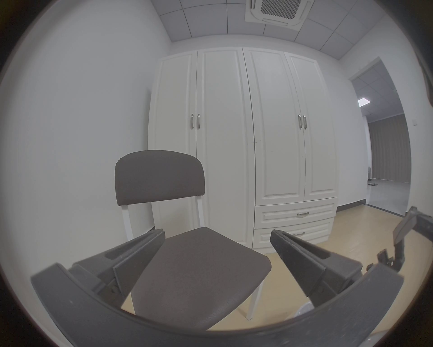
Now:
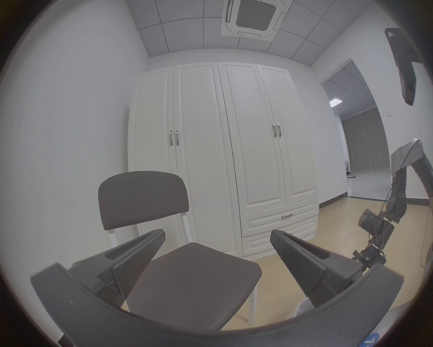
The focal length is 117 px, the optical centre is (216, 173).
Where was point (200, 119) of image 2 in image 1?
[223, 104]
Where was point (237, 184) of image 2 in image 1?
[256, 173]
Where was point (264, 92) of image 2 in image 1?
[291, 81]
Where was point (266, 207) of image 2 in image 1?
[282, 201]
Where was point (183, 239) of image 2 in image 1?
[195, 223]
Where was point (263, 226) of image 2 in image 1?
[276, 221]
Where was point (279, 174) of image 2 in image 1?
[301, 168]
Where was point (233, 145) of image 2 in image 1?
[255, 133]
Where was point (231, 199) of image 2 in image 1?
[248, 188]
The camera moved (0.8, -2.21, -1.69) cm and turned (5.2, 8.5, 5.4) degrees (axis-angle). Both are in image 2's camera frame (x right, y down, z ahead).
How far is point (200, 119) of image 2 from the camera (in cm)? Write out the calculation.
Same point in image 1: (223, 104)
Lens distortion: too large to triangulate
Depth by eye ≈ 81.0 cm
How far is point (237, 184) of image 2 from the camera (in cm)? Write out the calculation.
Same point in image 1: (256, 173)
Lens distortion: small
With the camera's turn undone = (256, 173) rotated by (-5.2, -8.5, -5.4) degrees = (238, 181)
Shift in y = 181 - 184 = -3 px, too small to triangulate
Depth by eye ≈ 81.8 cm
